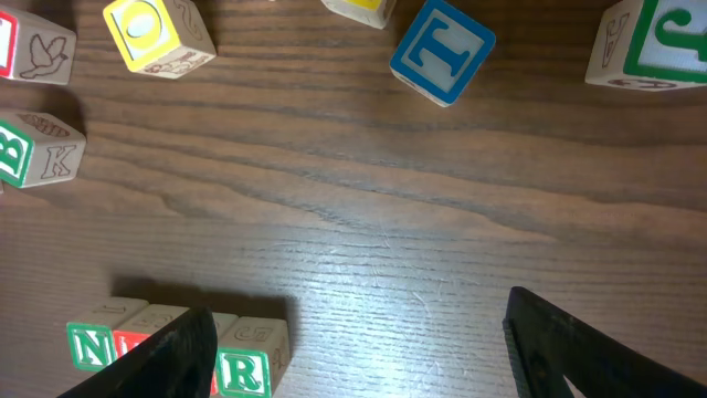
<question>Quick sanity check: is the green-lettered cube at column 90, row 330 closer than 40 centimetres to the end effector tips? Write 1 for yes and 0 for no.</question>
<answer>1</answer>
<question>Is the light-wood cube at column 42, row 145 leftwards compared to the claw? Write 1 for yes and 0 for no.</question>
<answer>1</answer>
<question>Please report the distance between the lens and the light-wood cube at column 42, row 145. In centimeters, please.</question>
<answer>I'd estimate 18.3 centimetres.</answer>
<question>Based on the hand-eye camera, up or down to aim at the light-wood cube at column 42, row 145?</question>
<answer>In the picture, up.</answer>
